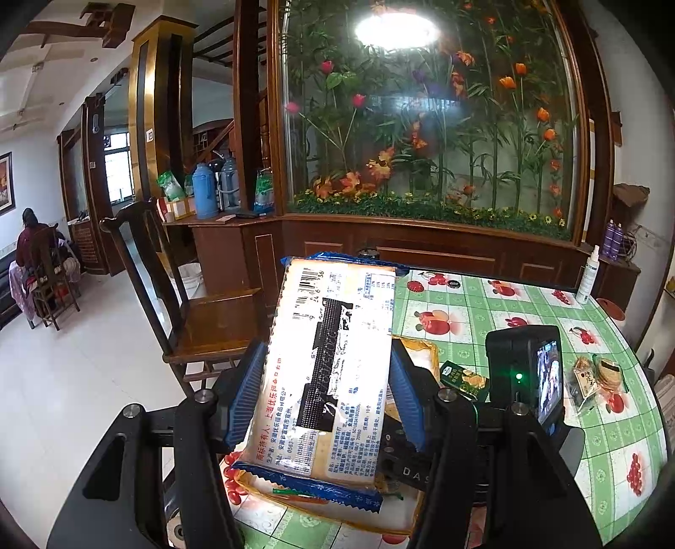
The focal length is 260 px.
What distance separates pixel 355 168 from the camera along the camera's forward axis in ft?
4.178

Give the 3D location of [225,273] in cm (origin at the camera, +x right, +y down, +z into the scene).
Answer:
(-62.3, -1.9, 156.2)

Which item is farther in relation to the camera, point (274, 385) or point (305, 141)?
point (305, 141)

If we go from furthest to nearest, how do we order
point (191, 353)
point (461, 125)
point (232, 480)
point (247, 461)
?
point (461, 125) → point (191, 353) → point (232, 480) → point (247, 461)

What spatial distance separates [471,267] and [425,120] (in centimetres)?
79.9

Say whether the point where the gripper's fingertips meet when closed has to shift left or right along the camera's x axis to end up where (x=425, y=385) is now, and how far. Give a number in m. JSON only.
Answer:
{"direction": "right", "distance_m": 0.035}

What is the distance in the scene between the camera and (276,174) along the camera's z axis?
53.96 inches

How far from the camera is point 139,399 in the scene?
41.99 inches

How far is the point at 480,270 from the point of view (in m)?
1.215

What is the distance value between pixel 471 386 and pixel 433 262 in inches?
41.74

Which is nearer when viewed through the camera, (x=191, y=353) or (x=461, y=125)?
(x=191, y=353)

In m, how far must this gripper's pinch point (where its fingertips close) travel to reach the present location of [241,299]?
1.046

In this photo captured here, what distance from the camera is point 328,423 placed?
0.286ft

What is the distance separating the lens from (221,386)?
78 millimetres

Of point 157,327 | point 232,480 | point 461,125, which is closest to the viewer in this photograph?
point 232,480

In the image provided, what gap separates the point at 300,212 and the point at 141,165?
1.418 metres

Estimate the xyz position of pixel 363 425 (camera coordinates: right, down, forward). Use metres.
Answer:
(0.015, 0.056, 0.087)

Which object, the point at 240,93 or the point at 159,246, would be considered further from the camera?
the point at 159,246

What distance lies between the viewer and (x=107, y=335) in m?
1.554

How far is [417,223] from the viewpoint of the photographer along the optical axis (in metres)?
1.231

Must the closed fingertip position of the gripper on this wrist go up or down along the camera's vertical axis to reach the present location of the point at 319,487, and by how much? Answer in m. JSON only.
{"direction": "down", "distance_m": 0.041}

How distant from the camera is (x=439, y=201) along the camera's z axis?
4.036ft

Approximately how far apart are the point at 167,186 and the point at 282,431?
195.4cm

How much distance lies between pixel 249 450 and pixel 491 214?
4.763 feet

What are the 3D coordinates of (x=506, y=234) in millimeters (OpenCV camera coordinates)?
(936, -219, 1090)

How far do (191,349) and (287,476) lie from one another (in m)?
0.879

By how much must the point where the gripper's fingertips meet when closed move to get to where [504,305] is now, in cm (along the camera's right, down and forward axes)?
(42.6, 3.3, 37.6)
